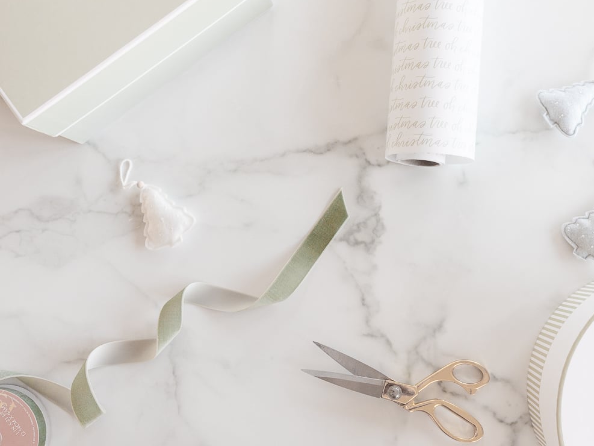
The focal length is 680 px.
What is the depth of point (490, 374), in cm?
66.3
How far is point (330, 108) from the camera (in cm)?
68.9
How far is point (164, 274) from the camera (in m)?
0.680
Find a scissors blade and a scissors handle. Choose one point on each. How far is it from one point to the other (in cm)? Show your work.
Scissors blade: pixel (351, 381), depth ≈ 63.4 cm
Scissors handle: pixel (452, 378), depth ≈ 64.7 cm
Offset across the image ≈ 9.6 cm
Depth offset = 64.7 − 63.4 = 1.3 cm
Distance = √(offset across the image² + depth offset²) = √(9.6² + 1.3²) = 9.7 cm
